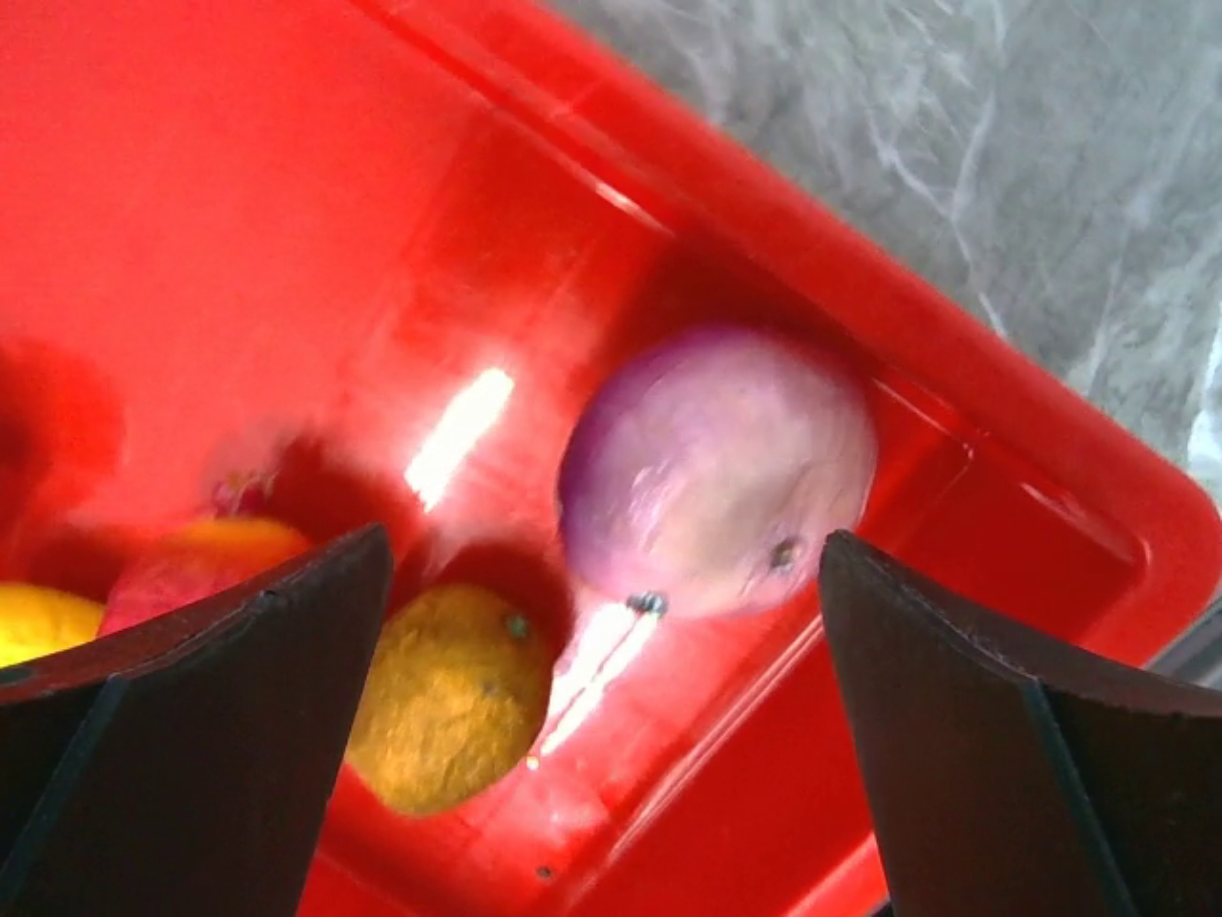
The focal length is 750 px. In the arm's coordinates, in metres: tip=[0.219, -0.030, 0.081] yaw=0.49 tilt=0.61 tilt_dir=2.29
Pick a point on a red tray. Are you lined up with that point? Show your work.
Red tray: pixel (367, 237)
Spot straight below the gripper: (612, 521)
Gap right in the picture ≈ -0.079 m
Gap up in the picture ≈ 0.059 m
Picture right, in the arm's axes = (cos(yaw), sin(yaw)) = (cos(0.49), sin(0.49)) = (0.882, 0.471)
Picture up, in the arm's axes = (-sin(yaw), cos(yaw)) = (-0.471, 0.882)
Move = gap right × picture right + gap up × picture up = -0.079 × (0.882, 0.471) + 0.059 × (-0.471, 0.882) = (-0.097, 0.015) m
New position = tip + move = (0.219, -0.030) + (-0.097, 0.015) = (0.122, -0.015) m
Length of the move = √((-0.097)² + 0.015²) = 0.098 m
Lined up (within 0.02 m)? 0.098 ≥ 0.02, so no
